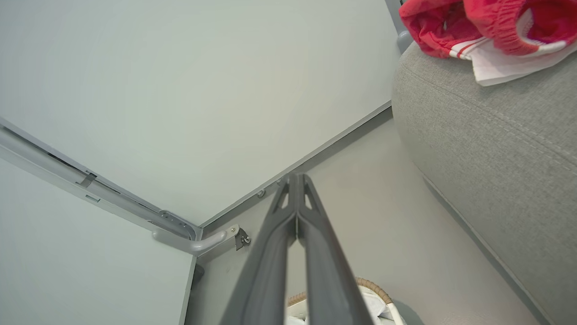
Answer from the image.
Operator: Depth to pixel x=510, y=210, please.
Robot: ~20.6 cm
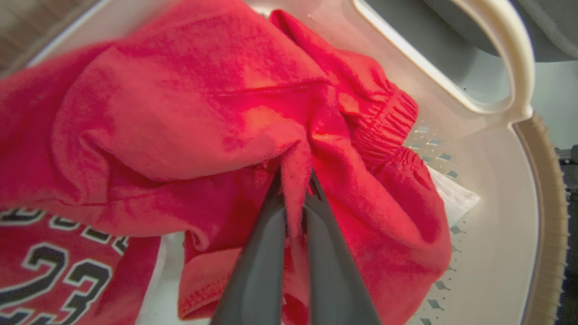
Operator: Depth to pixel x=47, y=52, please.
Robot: ~7.1 cm
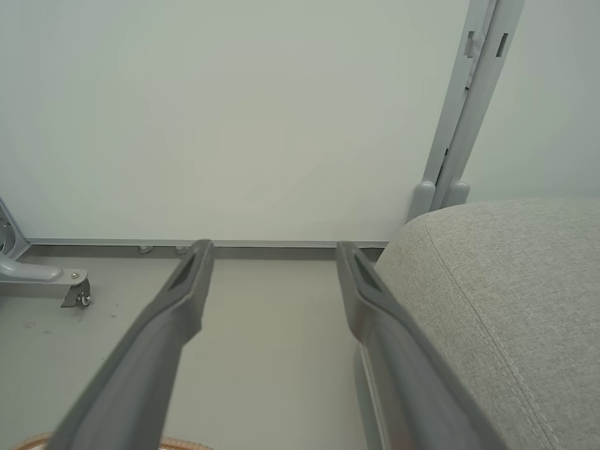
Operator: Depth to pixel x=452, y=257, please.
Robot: ~32.7 cm
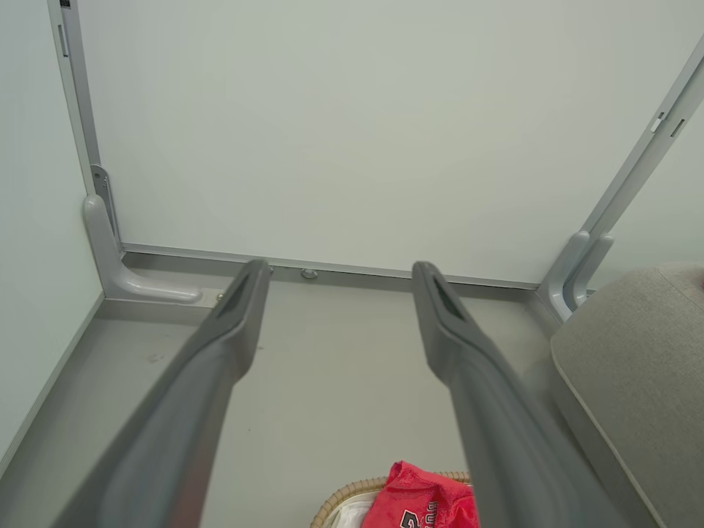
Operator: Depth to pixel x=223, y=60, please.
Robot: ~50.1 cm
